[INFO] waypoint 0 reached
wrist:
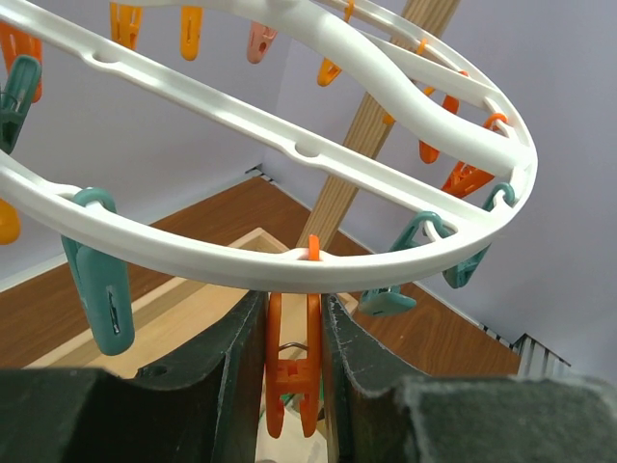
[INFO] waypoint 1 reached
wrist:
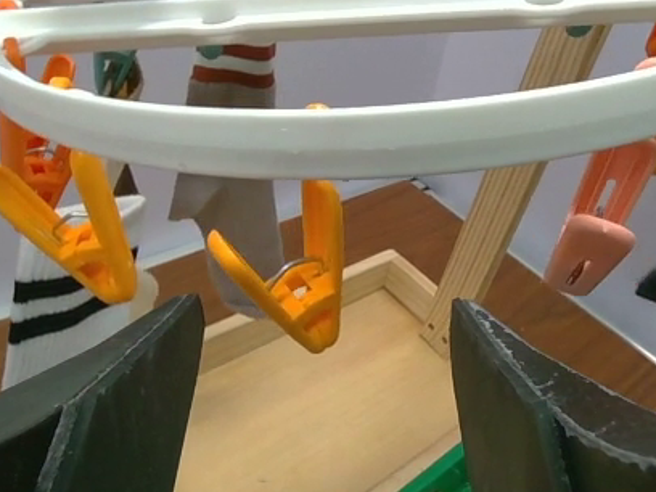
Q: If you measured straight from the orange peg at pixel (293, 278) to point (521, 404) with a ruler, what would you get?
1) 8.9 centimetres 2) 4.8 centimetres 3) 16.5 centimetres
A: 1
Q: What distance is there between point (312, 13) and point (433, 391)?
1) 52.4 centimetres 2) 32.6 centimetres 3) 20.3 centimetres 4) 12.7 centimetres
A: 1
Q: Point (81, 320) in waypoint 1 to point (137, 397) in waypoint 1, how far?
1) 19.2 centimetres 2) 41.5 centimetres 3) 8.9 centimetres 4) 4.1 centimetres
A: 1
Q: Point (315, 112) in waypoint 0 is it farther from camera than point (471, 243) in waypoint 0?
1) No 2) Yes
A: 2
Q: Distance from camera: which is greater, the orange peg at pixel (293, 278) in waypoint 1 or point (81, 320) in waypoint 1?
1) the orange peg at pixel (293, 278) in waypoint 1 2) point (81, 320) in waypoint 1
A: 2
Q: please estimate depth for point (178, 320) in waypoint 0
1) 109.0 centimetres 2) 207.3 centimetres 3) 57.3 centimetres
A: 3
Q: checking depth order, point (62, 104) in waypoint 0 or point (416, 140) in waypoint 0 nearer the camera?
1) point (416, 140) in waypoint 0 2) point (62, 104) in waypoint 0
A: 2
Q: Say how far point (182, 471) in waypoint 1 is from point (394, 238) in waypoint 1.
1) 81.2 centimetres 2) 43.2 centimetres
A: 2
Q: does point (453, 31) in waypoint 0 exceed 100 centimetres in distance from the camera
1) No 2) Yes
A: 1
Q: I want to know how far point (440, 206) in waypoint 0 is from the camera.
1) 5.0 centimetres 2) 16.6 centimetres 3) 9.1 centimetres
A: 2
